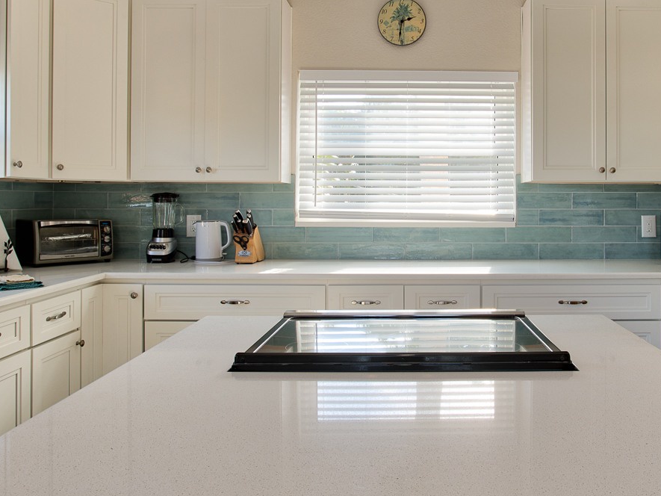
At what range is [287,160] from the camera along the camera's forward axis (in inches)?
128

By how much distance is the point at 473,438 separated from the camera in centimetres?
83

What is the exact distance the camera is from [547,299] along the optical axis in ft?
8.87

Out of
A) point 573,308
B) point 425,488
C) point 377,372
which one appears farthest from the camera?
point 573,308

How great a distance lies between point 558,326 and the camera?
1.52 meters

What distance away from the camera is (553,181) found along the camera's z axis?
2.91 metres

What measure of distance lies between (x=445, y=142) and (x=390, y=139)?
324mm

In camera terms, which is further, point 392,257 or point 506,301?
point 392,257

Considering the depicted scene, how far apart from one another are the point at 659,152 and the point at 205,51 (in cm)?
247

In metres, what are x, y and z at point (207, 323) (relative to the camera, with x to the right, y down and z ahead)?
(-0.34, 0.21, 1.71)

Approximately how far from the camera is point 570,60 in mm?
2850

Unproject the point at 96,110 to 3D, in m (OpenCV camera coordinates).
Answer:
(-1.17, -0.71, 3.08)

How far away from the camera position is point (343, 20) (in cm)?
328

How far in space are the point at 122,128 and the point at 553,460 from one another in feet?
9.56

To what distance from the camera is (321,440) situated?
0.86 m

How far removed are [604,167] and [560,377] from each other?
2.15 m

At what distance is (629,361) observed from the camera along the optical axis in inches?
47.0

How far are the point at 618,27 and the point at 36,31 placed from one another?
2.89 metres

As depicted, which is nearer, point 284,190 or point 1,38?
point 1,38

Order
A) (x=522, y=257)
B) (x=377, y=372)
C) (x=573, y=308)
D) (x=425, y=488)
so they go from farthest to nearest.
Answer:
(x=522, y=257), (x=573, y=308), (x=377, y=372), (x=425, y=488)

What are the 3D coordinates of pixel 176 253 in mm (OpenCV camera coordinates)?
(-851, 22, 3433)

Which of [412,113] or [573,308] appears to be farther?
[412,113]

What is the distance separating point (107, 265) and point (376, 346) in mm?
2390
